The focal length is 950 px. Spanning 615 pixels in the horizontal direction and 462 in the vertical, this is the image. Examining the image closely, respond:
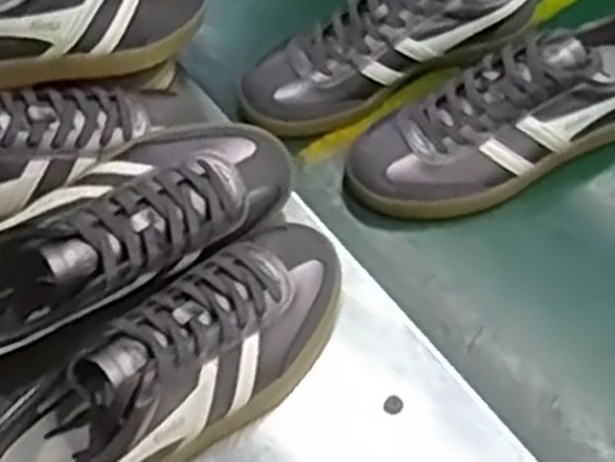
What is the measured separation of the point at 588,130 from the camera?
72.6 cm

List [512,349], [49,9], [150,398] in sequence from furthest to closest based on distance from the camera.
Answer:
[512,349] → [49,9] → [150,398]

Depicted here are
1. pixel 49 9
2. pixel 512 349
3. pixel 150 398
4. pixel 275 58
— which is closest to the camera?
pixel 150 398

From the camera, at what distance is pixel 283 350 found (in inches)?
24.01

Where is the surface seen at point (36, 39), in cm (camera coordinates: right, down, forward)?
(-17.8, -12.6, 61.9)

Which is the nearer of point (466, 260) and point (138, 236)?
point (138, 236)

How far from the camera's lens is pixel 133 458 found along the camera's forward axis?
0.552 m

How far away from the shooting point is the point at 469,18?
74.6 centimetres

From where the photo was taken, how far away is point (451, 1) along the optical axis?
73.2 centimetres

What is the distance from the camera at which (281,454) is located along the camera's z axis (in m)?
0.615

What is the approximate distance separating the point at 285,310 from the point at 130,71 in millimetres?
221

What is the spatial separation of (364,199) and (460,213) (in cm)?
7.6

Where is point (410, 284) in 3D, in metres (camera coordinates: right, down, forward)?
(0.076, 0.039, 0.696)

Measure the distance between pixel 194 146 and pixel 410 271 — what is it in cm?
18.7

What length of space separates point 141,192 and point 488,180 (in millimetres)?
274

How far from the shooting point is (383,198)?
0.726 m

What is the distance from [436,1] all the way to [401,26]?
0.034m

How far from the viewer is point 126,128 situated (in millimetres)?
669

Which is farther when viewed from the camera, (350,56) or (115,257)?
(350,56)

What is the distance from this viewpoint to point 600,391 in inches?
26.06

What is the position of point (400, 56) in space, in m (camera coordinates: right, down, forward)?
(0.074, -0.139, 0.744)

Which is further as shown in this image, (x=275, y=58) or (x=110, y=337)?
(x=275, y=58)

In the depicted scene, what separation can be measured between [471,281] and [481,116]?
123 mm
